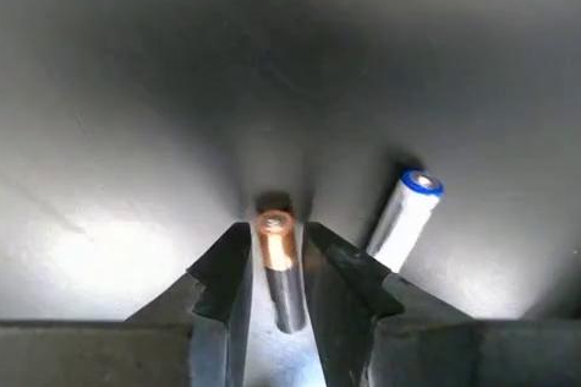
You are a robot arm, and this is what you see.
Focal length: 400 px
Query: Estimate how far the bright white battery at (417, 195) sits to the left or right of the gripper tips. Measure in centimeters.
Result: To be in line with the bright white battery at (417, 195), the fingertips should slide 3.3 cm to the right.
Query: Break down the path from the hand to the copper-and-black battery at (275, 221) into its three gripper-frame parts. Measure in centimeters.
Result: The arm brings its fingertips to the copper-and-black battery at (275, 221) by translating the gripper 0.1 cm to the right, 0.7 cm up and 0.1 cm back.
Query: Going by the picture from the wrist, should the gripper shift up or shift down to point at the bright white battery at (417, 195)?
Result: Aiming the end effector at the bright white battery at (417, 195) requires, in the camera image, a move up.
